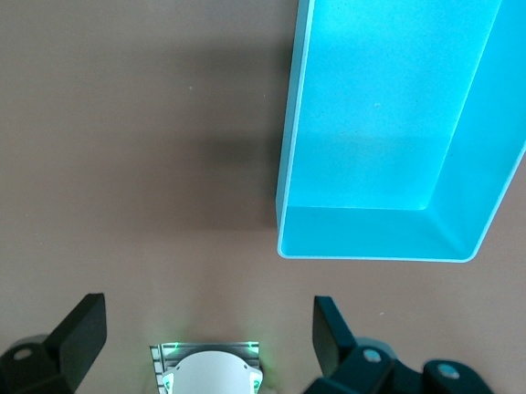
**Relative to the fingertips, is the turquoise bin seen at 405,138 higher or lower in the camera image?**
The turquoise bin seen at 405,138 is higher in the camera image.

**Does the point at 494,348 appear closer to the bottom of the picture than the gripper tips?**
Yes.

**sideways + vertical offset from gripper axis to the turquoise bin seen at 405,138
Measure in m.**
Move the gripper 0.231 m right and 0.075 m up.

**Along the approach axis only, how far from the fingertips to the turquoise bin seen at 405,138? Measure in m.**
Around 0.298 m forward.

